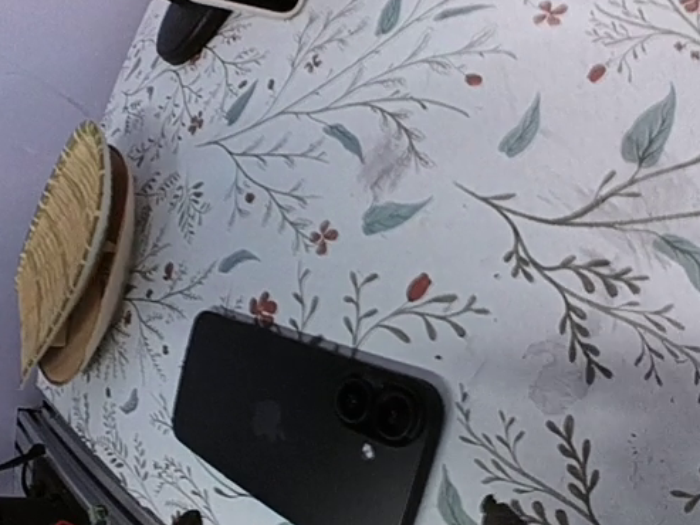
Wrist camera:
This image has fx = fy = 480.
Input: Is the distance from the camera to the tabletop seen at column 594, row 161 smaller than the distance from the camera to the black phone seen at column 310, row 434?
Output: Yep
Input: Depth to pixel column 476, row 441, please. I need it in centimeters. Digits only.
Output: 14.2
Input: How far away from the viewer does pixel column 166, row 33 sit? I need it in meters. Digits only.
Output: 0.362
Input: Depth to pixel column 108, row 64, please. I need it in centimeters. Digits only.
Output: 53.7
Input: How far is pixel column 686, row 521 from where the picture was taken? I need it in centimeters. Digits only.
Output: 9.6
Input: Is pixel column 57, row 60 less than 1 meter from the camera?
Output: Yep
